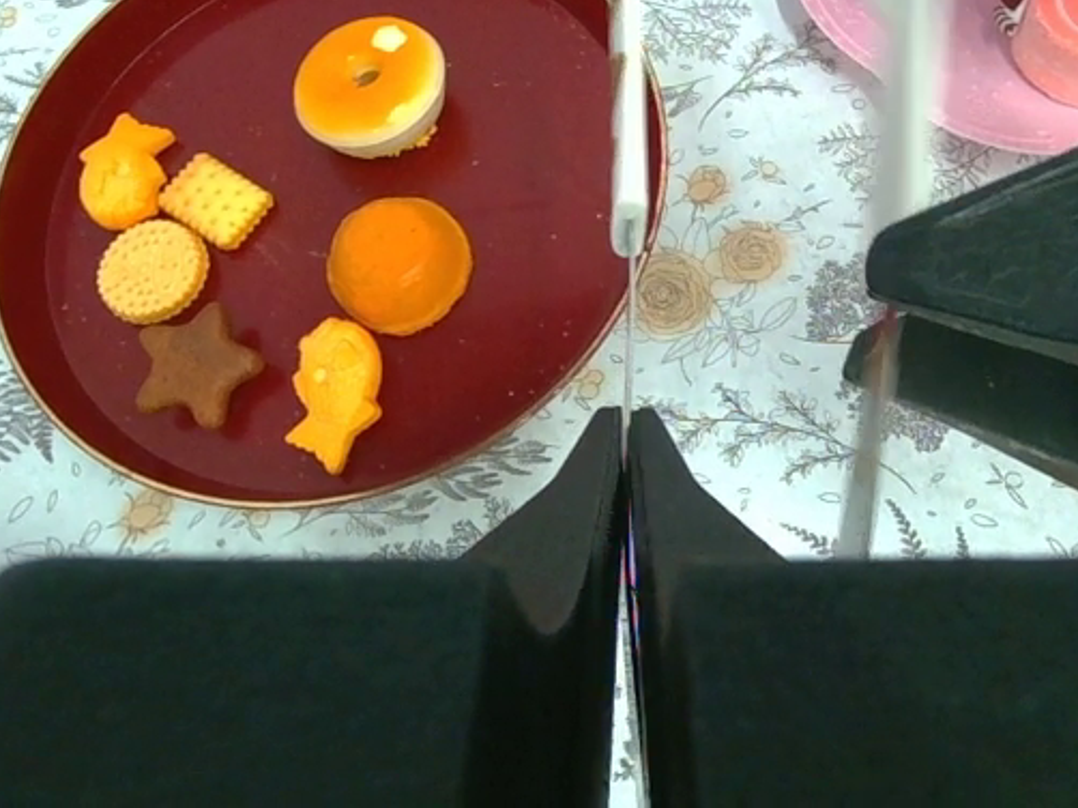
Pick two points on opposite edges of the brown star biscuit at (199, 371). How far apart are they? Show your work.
Real size ≈ 4.8 cm
Edge pixels: (197, 421), (204, 305)
Size in the image = √((204 − 197)² + (421 − 305)²) = 116 px
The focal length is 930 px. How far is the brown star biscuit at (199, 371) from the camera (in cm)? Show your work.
Depth = focal length × real size / size in the image = 930 × 4.8 / 116 = 38.5 cm
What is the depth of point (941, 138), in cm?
42.3
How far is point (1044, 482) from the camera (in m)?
0.363
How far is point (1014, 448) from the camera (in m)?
0.195
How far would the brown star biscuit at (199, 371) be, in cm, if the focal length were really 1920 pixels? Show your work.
Depth = focal length × real size / size in the image = 1920 × 4.8 / 116 = 79.4 cm
